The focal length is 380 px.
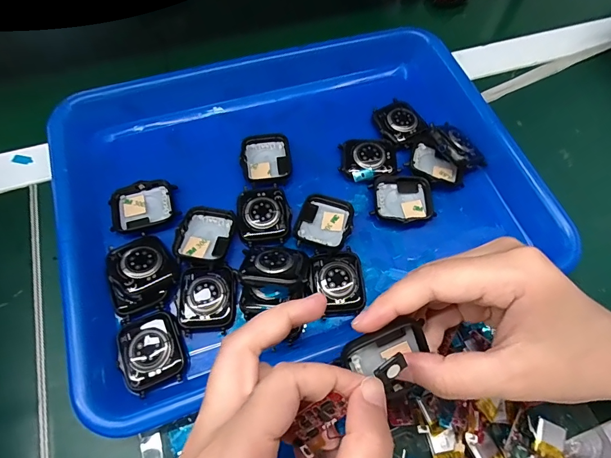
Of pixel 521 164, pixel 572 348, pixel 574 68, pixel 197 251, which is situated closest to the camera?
pixel 572 348

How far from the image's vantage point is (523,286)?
0.16 m

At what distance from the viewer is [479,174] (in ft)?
0.99

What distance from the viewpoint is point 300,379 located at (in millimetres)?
149

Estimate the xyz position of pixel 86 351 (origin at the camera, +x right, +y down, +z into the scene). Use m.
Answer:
(-0.127, 0.071, 0.219)

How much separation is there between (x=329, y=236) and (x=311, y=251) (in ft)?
0.06

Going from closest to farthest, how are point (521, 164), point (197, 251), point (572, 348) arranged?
point (572, 348) < point (197, 251) < point (521, 164)

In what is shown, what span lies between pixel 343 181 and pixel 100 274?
0.18m

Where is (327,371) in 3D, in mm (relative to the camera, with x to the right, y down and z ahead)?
(9, 59, 156)

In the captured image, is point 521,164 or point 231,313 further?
point 521,164

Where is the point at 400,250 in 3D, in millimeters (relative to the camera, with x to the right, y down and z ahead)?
(69, 16, 273)

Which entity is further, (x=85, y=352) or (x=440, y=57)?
(x=440, y=57)

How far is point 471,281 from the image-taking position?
16.7 cm

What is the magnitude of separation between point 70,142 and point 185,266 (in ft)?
0.41

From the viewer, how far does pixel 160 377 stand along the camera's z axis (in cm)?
22.4

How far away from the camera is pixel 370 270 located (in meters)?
0.27

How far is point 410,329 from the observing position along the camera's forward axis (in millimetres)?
191

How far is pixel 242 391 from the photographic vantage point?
0.512ft

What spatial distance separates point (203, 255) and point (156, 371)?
0.249 feet

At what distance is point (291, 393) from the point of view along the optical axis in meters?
0.14

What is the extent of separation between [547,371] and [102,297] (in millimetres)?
249

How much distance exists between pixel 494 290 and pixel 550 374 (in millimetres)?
43

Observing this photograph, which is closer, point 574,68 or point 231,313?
point 231,313
